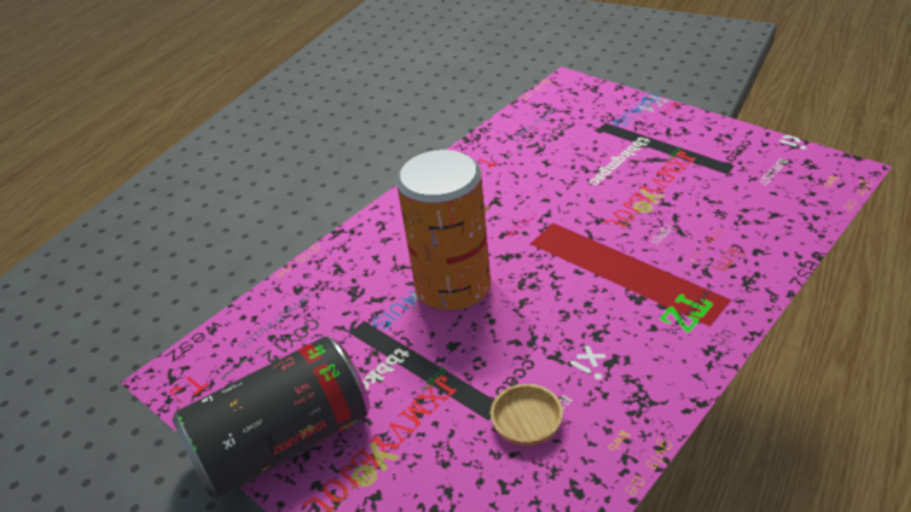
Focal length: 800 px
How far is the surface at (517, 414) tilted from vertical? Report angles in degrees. 90 deg
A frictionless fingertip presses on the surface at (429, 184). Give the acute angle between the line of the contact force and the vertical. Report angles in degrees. 0 deg
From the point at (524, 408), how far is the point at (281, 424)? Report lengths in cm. 17 cm
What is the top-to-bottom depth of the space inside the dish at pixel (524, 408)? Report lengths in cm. 1 cm
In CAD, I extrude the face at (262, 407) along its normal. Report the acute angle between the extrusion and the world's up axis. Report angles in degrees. 28 deg
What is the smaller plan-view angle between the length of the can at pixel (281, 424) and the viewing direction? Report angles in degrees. 62 deg
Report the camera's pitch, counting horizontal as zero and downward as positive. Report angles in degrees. 41 deg
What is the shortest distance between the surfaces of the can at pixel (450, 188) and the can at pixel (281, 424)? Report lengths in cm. 10 cm
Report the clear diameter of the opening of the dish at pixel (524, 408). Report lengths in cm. 5 cm
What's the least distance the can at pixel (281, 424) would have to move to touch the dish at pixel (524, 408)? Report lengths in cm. 9 cm
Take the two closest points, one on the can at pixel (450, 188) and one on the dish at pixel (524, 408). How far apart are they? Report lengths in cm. 10 cm
